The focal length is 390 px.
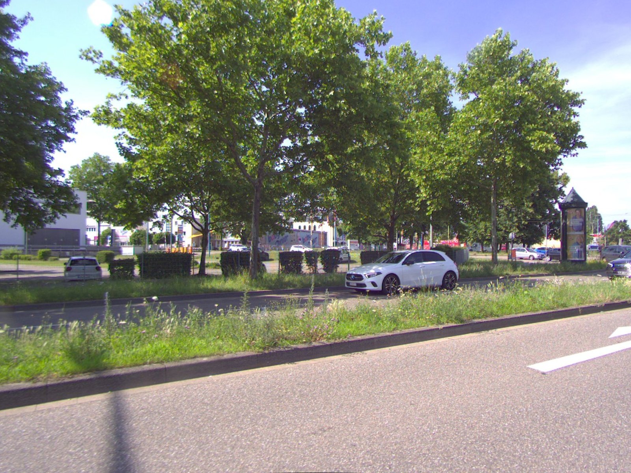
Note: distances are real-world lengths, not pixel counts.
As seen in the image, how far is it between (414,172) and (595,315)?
14700 mm

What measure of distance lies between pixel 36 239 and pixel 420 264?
6861cm

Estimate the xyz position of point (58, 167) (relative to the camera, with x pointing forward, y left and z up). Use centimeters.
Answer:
(2024, 1332, 345)

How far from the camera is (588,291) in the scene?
29.4 ft

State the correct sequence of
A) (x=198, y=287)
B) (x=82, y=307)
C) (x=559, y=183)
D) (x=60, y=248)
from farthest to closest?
(x=559, y=183) > (x=60, y=248) > (x=198, y=287) > (x=82, y=307)

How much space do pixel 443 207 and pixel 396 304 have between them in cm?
2335

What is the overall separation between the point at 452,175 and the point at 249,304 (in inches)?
657

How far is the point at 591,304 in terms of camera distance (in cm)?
836

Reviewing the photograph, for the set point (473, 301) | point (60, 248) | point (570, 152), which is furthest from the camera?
point (60, 248)

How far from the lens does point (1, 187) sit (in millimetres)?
18586

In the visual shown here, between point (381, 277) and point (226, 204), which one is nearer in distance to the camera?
point (381, 277)

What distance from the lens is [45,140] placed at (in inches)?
861

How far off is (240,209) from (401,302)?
57.3 ft

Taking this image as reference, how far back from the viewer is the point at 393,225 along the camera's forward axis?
36.8 metres

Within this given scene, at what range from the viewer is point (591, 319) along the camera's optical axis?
23.8 feet

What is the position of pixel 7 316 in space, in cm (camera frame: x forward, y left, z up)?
(839, 663, -166)

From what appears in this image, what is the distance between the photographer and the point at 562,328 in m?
6.33

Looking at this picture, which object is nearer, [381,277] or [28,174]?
[381,277]

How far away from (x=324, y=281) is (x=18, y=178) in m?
17.0

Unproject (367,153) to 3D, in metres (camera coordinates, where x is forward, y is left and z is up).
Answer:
(14.94, -2.02, 3.06)

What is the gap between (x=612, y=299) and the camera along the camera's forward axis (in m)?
8.73

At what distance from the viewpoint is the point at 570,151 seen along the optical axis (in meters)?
21.9

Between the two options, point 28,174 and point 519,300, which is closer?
point 519,300
